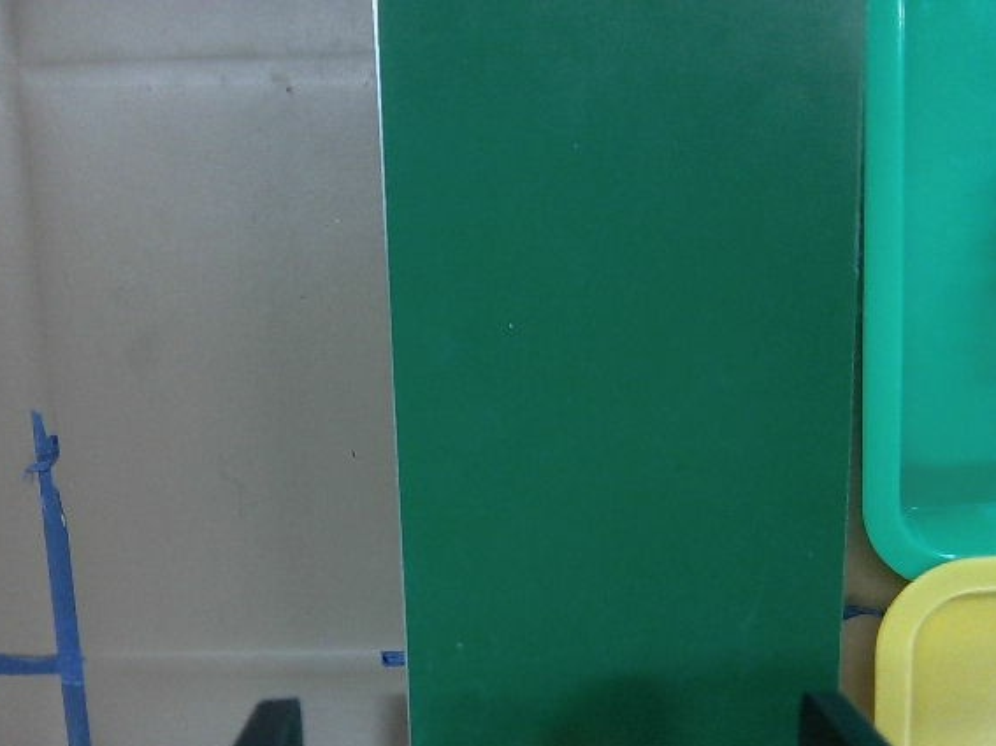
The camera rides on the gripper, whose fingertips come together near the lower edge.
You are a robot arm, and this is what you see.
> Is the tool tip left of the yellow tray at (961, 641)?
yes
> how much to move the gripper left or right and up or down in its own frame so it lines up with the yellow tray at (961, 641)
19.0 centimeters to the right, then 5.3 centimeters down
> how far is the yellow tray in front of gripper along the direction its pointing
18.1 centimeters
